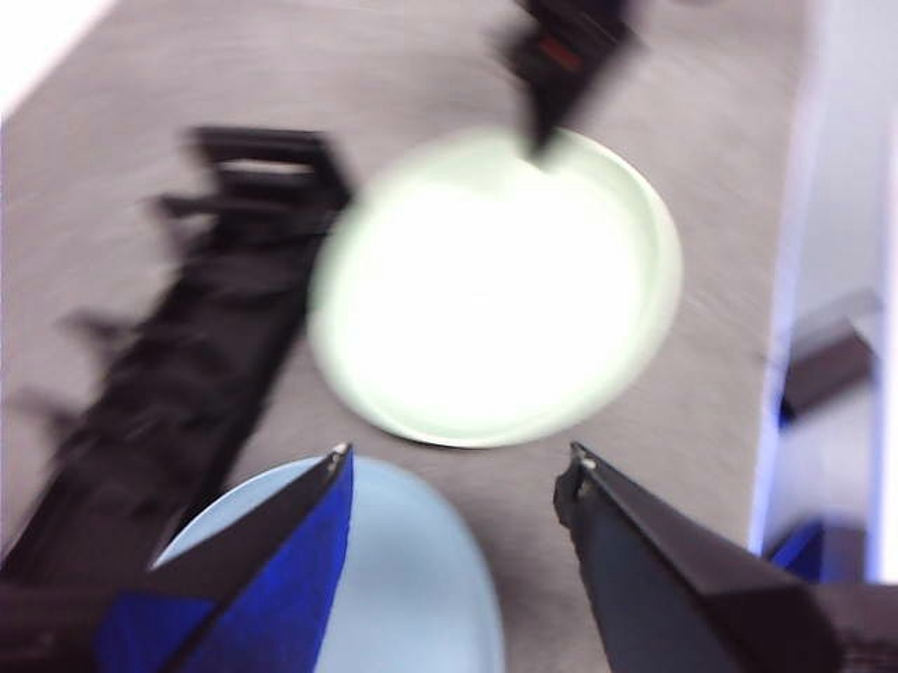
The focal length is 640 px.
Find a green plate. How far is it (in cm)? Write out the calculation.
Position in the image: (490, 289)
Endpoints: (315, 285), (680, 292)
Span in the image = √((680 - 315)² + (292 - 285)²) = 365 px
True span ≈ 24.2 cm
Depth = focal length · true span / span in the image = 640 · 24.2 / 365 = 42.4 cm
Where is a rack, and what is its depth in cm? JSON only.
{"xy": [169, 352], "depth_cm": 42.9}
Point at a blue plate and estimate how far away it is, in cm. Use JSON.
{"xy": [421, 588], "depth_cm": 33.8}
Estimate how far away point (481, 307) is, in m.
0.410
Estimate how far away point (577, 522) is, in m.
0.120
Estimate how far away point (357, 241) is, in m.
0.451
